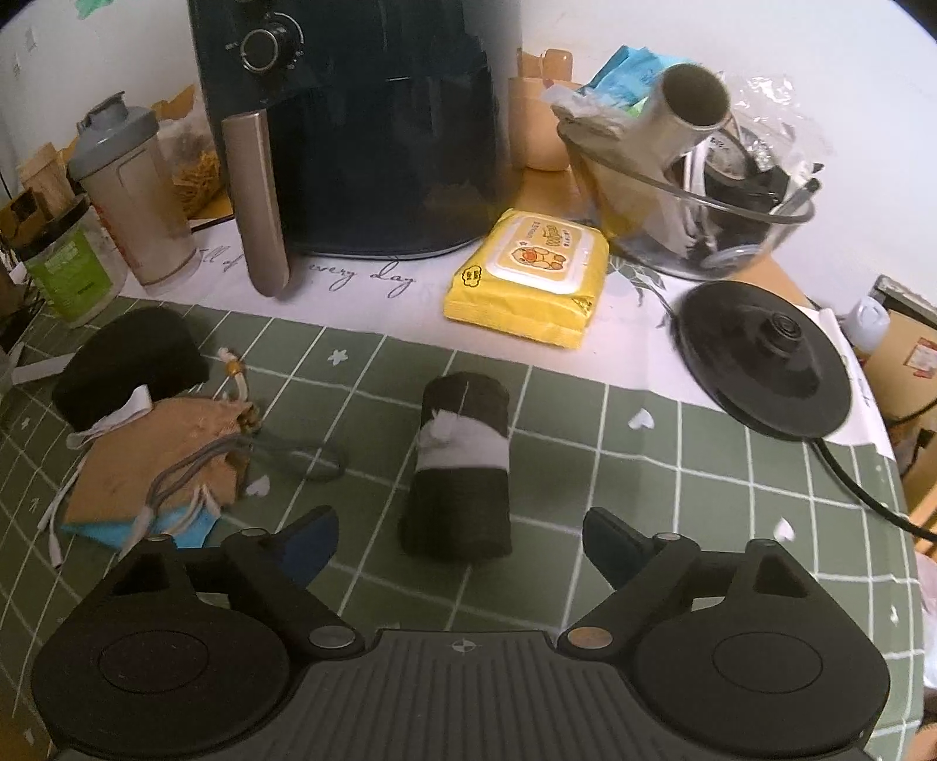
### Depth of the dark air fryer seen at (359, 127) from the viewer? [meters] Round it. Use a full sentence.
The camera is separated from the dark air fryer seen at (359, 127) by 0.24 m.

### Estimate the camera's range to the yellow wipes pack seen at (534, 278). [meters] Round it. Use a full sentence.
The yellow wipes pack seen at (534, 278) has a depth from the camera of 0.26 m.

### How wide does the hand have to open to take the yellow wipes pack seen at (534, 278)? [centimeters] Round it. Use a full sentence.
The yellow wipes pack seen at (534, 278) has a width of 9 cm.

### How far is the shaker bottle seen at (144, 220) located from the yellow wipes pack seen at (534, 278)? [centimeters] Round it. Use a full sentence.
Measured point to point, the shaker bottle seen at (144, 220) and the yellow wipes pack seen at (534, 278) are 33 cm apart.

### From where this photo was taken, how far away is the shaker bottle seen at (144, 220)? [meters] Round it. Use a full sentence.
From the viewpoint of this photo, the shaker bottle seen at (144, 220) is 0.28 m away.

